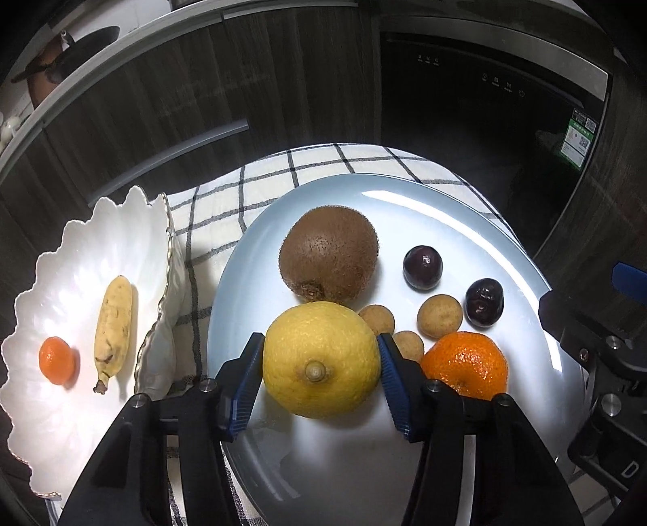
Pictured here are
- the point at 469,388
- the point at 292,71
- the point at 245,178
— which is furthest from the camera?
the point at 292,71

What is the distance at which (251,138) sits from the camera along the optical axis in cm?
63.1

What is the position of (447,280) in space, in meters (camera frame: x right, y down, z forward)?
(0.091, 0.004, 0.162)

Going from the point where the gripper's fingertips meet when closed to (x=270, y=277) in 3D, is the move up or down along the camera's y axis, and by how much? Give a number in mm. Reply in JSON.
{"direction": "up", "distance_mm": 33}

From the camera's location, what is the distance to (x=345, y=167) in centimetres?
26.4

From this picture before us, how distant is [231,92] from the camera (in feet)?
1.643

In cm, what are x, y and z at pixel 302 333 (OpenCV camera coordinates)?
(-0.6, 2.1, 8.8)

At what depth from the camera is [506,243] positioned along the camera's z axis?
15.1 cm

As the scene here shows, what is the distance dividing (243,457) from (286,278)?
4.06 inches

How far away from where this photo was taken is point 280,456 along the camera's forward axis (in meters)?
0.105

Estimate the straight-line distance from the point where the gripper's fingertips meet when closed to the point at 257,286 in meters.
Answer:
0.063

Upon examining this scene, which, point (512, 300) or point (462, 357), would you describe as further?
point (512, 300)

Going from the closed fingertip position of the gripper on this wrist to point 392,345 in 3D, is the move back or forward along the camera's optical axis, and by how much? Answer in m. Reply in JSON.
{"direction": "back", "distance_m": 0.032}

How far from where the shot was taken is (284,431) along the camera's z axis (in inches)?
4.56

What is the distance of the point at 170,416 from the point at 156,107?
0.729 meters

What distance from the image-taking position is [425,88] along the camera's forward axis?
0.487 metres

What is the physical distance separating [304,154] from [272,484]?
1.076 feet

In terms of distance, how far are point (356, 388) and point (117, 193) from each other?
0.856m

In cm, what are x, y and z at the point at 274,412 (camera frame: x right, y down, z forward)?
(-2.5, 7.7, 12.2)

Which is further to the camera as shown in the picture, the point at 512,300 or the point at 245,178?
the point at 245,178

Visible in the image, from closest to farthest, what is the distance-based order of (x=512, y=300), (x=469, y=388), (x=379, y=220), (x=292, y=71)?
1. (x=469, y=388)
2. (x=512, y=300)
3. (x=379, y=220)
4. (x=292, y=71)

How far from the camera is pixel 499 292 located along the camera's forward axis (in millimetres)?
125

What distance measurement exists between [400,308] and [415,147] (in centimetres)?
67.7

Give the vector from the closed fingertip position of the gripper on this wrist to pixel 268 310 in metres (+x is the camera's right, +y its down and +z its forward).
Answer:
(-0.034, -0.011, 0.032)

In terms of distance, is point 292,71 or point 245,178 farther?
point 292,71

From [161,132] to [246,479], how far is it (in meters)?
0.763

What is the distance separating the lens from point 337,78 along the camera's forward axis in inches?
21.93
